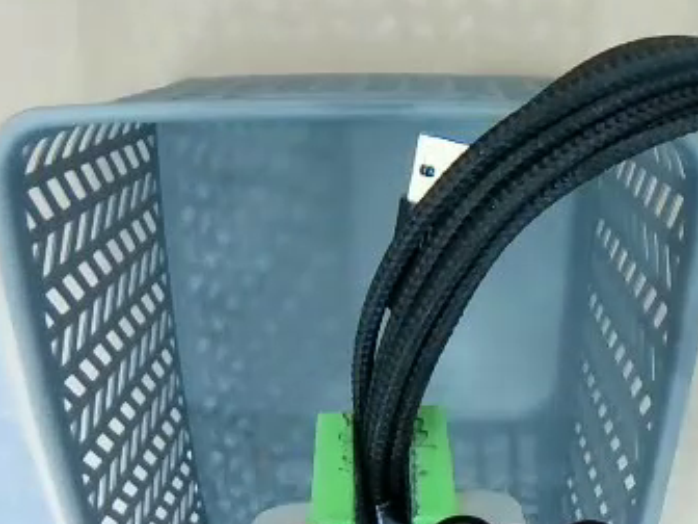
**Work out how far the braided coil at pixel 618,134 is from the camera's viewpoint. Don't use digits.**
Eleven centimetres

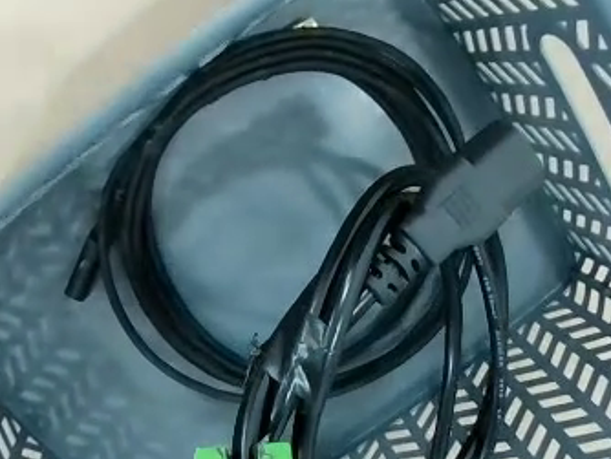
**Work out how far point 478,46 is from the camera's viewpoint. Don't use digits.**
Twenty-eight centimetres

